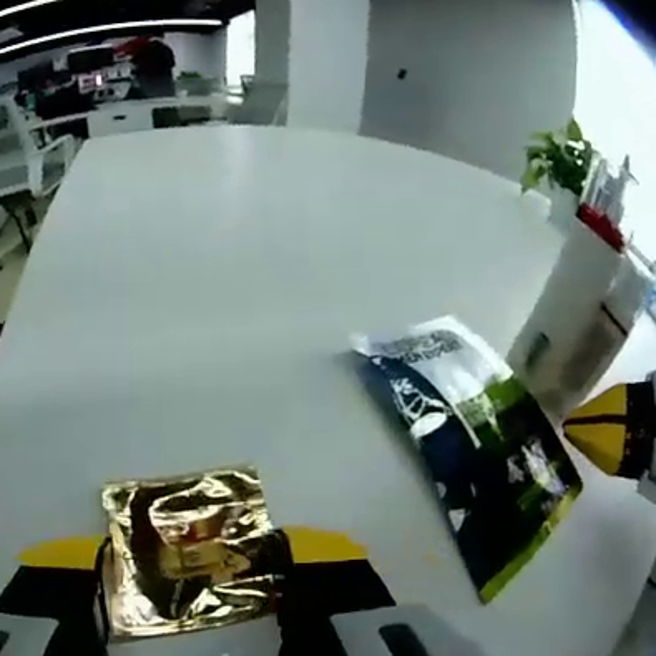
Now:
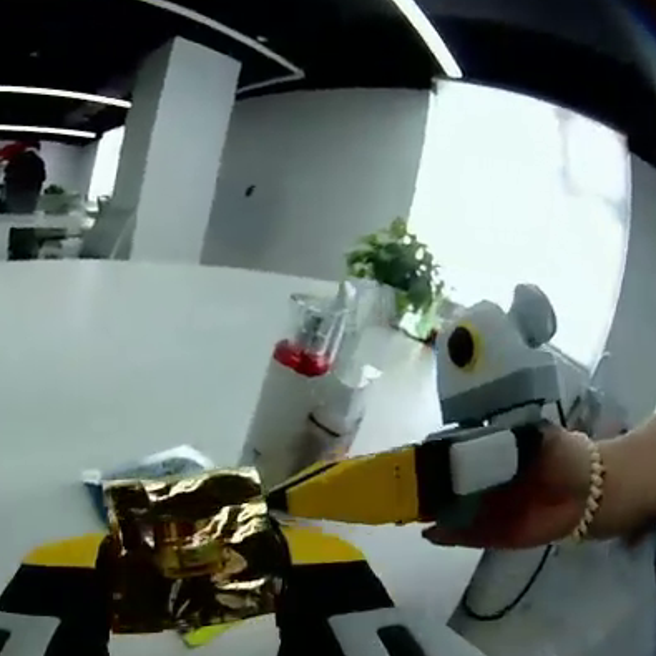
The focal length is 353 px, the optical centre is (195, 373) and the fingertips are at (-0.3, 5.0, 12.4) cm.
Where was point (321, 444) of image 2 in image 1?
[607, 341]
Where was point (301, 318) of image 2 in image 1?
[601, 178]
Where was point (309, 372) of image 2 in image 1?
[615, 246]
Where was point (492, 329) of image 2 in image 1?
out of view
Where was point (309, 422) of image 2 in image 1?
[601, 311]
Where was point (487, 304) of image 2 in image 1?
out of view
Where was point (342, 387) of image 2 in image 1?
[636, 275]
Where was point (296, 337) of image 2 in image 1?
[599, 201]
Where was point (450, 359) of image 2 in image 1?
out of view
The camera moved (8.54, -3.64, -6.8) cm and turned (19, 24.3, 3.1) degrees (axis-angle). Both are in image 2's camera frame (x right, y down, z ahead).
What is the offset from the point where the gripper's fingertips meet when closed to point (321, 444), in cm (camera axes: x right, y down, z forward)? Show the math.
Same point in image 1: (607, 341)
Lens distortion: too large to triangulate
Estimated depth ≈ 24.8 cm
Right of the camera ≈ 9.4 cm
Down from the camera ≈ 5.3 cm
Offset = (right, down, depth) - fingertips = (9.4, 5.3, 24.8) - (-0.3, 5.0, 12.4) = (9.7, 0.3, 12.4) cm
Between the fingers? no
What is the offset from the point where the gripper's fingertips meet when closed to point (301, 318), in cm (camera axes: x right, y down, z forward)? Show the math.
Same point in image 1: (601, 178)
Lens distortion: too large to triangulate
Estimated depth ≈ 23.5 cm
Right of the camera ≈ 7.4 cm
Down from the camera ≈ -3.9 cm
Offset = (right, down, depth) - fingertips = (7.4, -3.9, 23.5) - (-0.3, 5.0, 12.4) = (7.7, -8.9, 11.1) cm
Between the fingers? no
